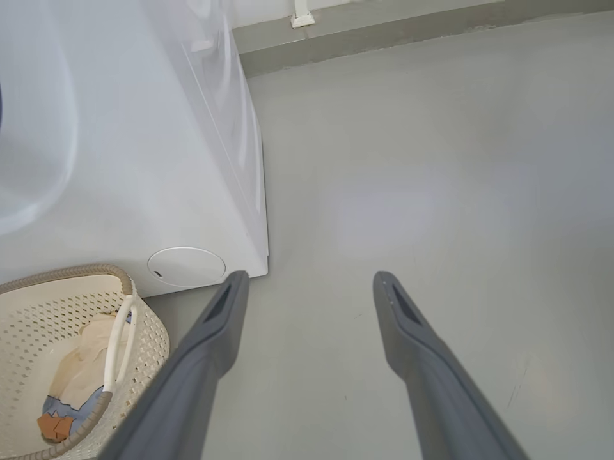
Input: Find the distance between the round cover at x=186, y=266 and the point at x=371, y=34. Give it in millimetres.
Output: Roughly 857 millimetres
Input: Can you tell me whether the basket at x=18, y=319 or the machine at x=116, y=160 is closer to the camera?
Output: The machine
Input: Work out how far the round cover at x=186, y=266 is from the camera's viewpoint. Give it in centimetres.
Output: Roughly 43.9 centimetres
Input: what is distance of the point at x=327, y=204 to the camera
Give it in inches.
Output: Roughly 23.2 inches
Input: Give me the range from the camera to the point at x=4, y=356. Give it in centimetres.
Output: Roughly 42.9 centimetres
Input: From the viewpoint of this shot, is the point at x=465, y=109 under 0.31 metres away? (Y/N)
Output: N
